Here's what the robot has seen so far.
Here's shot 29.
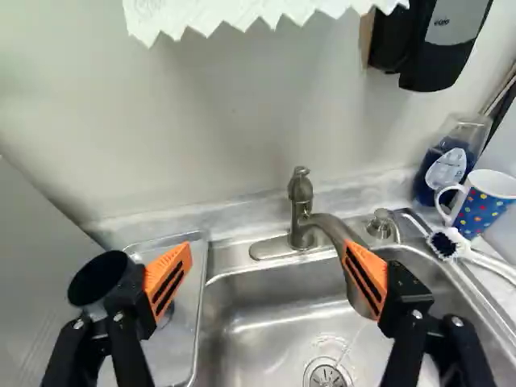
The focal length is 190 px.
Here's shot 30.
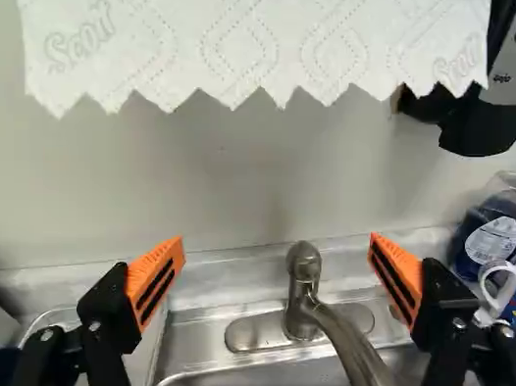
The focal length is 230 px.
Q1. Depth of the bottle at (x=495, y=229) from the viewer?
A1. approx. 35.3 centimetres

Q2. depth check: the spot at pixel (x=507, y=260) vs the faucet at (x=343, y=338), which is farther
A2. the spot at pixel (x=507, y=260)

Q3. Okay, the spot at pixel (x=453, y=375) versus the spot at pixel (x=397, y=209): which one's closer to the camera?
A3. the spot at pixel (x=453, y=375)

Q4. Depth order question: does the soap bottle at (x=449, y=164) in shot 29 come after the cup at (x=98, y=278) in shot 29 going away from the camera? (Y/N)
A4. Y

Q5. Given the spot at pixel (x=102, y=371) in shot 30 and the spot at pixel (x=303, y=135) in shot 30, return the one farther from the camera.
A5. the spot at pixel (x=303, y=135) in shot 30

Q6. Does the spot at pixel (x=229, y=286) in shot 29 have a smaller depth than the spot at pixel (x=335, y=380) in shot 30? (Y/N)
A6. N

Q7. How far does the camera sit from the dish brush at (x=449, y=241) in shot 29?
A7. approx. 38.8 centimetres

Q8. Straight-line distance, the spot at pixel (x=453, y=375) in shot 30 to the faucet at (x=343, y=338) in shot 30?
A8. approx. 15.1 centimetres

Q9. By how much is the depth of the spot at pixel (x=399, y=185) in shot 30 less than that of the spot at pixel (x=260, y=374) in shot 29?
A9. 7.1 centimetres

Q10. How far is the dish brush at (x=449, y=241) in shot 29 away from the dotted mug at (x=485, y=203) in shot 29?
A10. approx. 9.7 centimetres

